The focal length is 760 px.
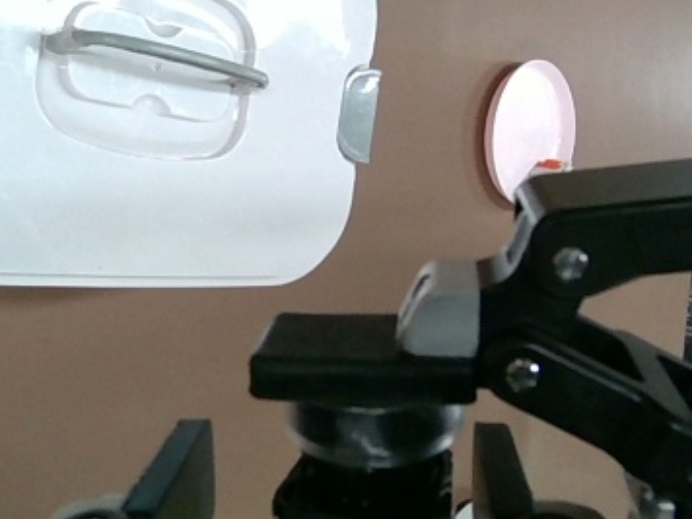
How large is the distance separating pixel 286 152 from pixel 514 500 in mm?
360

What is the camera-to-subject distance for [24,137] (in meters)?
0.359

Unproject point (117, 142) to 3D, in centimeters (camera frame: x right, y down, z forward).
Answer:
(-11.8, -6.1, 39.3)

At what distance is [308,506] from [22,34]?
30.4 cm

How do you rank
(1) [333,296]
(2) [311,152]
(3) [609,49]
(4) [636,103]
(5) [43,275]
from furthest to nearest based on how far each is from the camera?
(4) [636,103] → (3) [609,49] → (1) [333,296] → (2) [311,152] → (5) [43,275]

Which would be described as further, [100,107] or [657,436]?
[100,107]

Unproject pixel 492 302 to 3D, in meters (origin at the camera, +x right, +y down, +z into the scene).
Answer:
(0.024, 0.007, 0.123)

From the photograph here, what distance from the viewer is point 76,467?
57.7cm

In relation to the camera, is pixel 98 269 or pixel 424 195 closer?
pixel 98 269

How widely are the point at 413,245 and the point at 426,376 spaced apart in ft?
2.249

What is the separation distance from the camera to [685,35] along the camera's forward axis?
3.932 feet

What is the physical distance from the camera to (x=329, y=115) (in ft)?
1.584

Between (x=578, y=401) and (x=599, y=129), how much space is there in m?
1.004

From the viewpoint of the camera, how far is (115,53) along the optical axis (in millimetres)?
382

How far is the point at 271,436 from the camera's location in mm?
707

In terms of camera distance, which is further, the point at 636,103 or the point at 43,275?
the point at 636,103

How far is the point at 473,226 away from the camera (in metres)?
0.874

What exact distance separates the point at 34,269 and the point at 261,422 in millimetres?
359

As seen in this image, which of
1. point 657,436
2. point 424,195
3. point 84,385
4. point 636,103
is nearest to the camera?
point 657,436

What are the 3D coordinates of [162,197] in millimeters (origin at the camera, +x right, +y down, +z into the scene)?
(-100, -35, 417)

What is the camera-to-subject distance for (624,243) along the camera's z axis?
4.53 inches

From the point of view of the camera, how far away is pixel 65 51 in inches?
14.29

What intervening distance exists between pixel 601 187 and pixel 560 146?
2.895 ft
